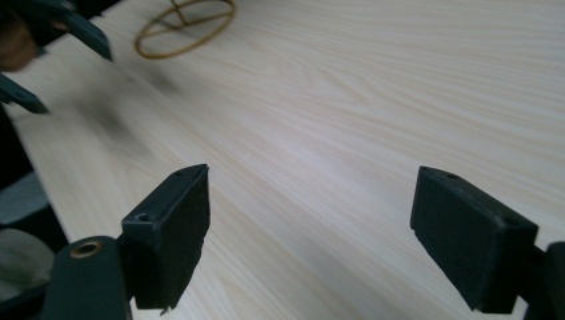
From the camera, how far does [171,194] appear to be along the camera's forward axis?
7.7 centimetres

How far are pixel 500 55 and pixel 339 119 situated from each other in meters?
0.138

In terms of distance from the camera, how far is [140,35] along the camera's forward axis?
44.7 centimetres

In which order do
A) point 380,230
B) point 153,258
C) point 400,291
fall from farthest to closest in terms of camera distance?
point 380,230 > point 400,291 > point 153,258

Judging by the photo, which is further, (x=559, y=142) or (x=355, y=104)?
(x=355, y=104)

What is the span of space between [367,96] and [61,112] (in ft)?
1.223

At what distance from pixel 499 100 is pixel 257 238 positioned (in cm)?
19.5

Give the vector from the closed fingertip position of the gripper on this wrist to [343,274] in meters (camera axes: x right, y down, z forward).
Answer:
(0.026, 0.056, 0.052)

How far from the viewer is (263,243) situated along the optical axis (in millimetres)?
188

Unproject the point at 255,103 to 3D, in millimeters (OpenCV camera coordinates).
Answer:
(-25, -55, 274)

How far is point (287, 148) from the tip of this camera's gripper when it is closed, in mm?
120

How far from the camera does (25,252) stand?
1.047ft

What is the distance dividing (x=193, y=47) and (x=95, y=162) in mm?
188

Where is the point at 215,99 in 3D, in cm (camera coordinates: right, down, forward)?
(-6.7, -6.3, 29.5)

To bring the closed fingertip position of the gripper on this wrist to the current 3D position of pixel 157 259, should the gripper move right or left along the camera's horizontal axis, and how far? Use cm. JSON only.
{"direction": "left", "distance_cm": 3.7}

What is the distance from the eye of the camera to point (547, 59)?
215 millimetres

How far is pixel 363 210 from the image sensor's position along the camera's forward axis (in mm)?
183

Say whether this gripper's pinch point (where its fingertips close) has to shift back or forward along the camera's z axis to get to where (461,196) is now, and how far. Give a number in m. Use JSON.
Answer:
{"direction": "back", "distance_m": 0.038}

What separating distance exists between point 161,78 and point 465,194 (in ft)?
1.159

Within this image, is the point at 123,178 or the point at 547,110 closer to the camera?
the point at 547,110

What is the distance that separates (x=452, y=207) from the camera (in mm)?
78

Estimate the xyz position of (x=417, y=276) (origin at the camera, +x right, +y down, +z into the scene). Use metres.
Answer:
(0.073, 0.062, 0.153)

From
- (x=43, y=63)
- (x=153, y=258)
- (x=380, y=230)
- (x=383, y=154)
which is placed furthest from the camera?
(x=43, y=63)

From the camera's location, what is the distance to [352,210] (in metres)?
0.185

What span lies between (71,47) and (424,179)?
61.4 centimetres

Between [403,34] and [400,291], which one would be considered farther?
[403,34]

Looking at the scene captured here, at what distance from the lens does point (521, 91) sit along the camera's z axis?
0.671 feet
